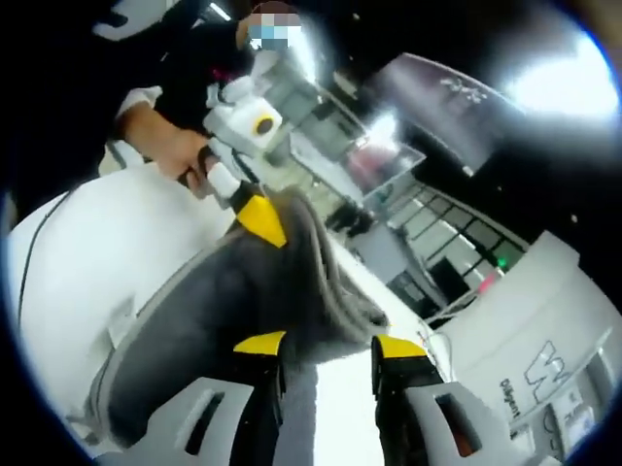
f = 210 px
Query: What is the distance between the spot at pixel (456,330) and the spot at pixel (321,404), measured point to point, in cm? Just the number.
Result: 264.9
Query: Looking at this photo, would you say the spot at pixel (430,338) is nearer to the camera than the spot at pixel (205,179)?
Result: No.
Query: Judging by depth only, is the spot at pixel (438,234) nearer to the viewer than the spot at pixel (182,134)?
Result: No.
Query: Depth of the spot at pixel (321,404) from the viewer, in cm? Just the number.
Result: 19.6
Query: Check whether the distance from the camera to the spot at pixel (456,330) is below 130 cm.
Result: No.
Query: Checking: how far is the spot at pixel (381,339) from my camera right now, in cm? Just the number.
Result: 10.0
